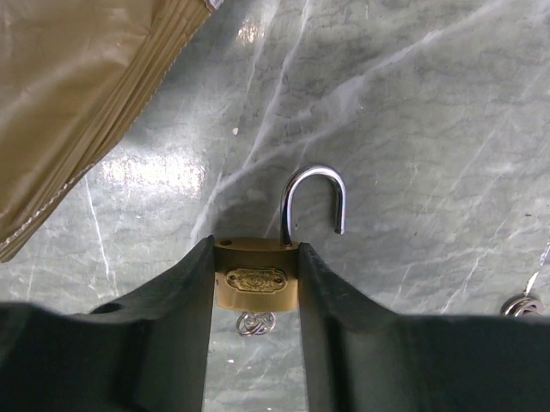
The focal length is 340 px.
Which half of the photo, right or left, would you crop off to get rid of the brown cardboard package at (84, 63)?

Left.

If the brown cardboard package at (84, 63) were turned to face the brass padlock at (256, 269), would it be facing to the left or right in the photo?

Right.

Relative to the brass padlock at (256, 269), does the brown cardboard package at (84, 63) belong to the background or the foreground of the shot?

The foreground.

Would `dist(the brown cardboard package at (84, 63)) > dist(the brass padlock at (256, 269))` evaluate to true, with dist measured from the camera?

No.

